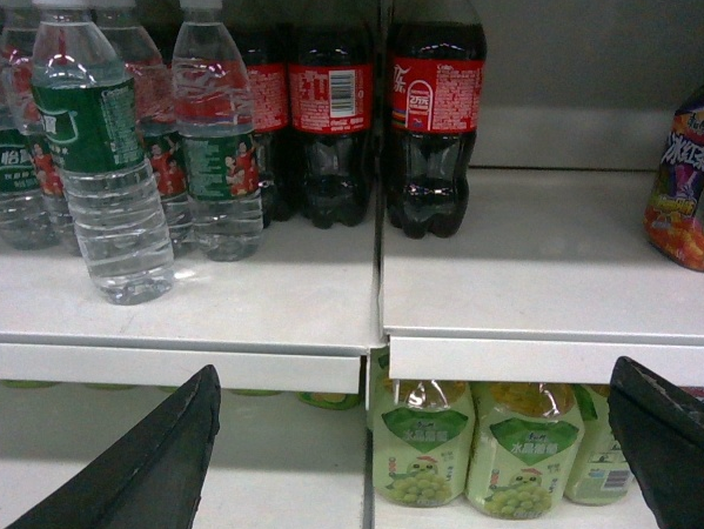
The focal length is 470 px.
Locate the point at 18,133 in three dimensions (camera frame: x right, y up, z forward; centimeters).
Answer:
(-28.6, 11.2, 41.3)

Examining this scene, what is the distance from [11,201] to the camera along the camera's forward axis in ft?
1.427

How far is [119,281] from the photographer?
14.46 inches

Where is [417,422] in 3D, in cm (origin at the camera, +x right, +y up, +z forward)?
(6.1, -14.5, 42.6)

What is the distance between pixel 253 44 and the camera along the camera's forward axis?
41.1cm

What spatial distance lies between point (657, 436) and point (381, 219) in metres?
0.446

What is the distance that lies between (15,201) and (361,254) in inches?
12.53

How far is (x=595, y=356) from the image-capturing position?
326mm

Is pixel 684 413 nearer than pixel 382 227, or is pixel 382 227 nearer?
pixel 684 413

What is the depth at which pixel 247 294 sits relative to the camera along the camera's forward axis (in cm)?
39.5

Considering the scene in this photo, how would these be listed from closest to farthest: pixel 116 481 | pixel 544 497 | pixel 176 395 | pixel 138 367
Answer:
1. pixel 116 481
2. pixel 176 395
3. pixel 138 367
4. pixel 544 497

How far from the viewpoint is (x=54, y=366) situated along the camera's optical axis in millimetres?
352

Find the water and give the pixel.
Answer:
[107, 155]

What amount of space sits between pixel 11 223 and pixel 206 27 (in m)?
0.265

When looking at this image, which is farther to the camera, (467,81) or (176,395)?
(467,81)

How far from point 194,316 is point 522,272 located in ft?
0.900

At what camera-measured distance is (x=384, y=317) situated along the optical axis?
0.340m

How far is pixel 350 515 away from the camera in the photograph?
486 mm
